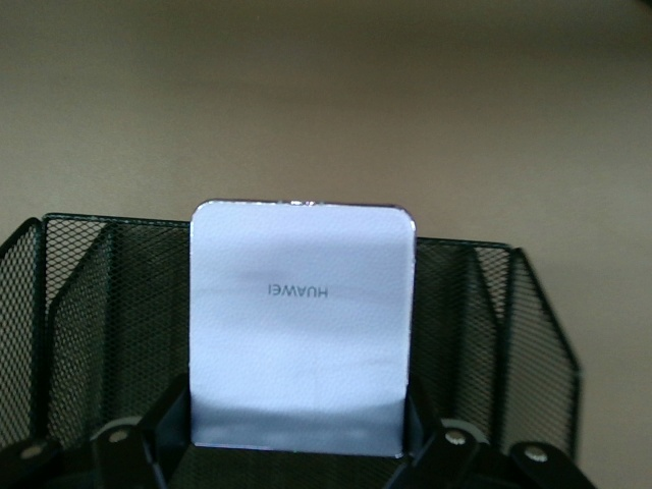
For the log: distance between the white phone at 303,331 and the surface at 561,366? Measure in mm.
Somewhere around 109 mm.

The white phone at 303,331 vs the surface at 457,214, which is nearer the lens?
Should be the white phone at 303,331.

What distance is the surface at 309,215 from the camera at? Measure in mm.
Looks like 129 mm.

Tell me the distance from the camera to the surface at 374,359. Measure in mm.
130 mm.

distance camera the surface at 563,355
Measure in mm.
Its depth is about 158 mm.

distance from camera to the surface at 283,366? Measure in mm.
Somewhere near 131 mm.

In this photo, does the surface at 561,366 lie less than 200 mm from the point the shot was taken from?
yep

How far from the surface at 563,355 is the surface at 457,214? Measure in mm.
Roughly 132 mm.

